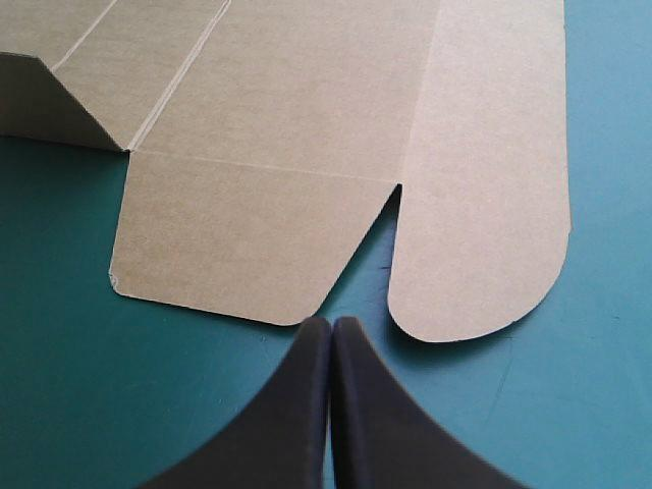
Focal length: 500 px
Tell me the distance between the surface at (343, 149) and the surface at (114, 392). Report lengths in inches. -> In the real scene, the surface at (343, 149) and the surface at (114, 392) are separated by 8 in, point to point.
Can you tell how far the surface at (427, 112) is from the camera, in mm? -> The range from the camera to the surface at (427, 112) is 353 mm.
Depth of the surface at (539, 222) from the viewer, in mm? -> The estimated depth of the surface at (539, 222) from the camera is 292 mm.
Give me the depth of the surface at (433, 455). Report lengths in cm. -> The surface at (433, 455) has a depth from the camera of 7 cm.
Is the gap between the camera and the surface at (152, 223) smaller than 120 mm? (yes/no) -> no
